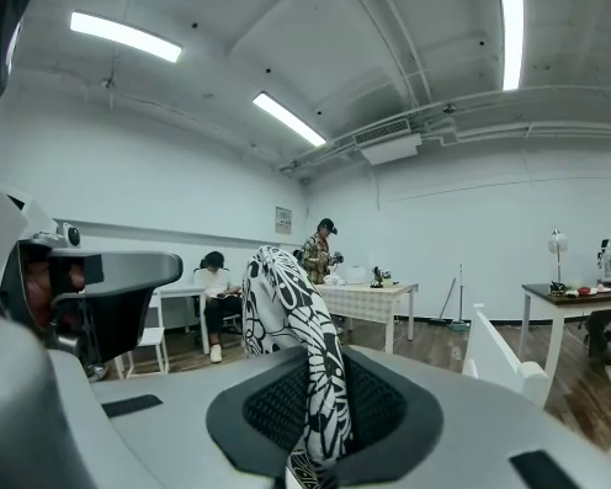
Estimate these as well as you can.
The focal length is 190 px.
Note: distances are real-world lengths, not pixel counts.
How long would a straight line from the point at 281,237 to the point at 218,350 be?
Going straight from the point at 281,237 to the point at 218,350 covers 2.56 m.

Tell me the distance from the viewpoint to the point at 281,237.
From the viewpoint of this photo, the point at 281,237 is 3.93 m away.

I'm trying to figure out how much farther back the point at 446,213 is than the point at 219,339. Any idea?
The offset in depth of the point at 446,213 relative to the point at 219,339 is 0.58 m.

